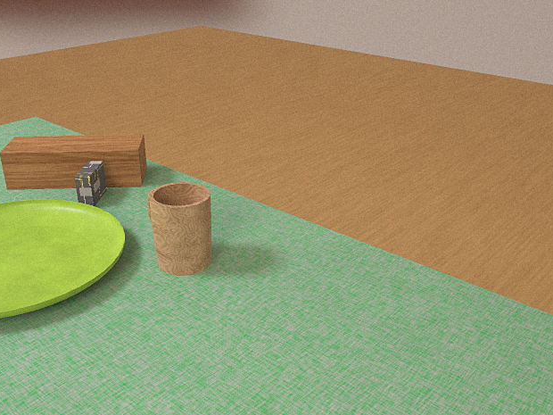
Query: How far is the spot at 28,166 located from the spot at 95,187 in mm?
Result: 124 millimeters.
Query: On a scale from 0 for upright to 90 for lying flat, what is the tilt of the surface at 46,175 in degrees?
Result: 0 deg.
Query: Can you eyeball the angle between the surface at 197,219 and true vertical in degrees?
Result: 1 deg.
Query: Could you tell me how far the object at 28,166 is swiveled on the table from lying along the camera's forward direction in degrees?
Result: 85 deg.
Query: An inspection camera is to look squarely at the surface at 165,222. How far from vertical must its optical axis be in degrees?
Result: 89 deg.
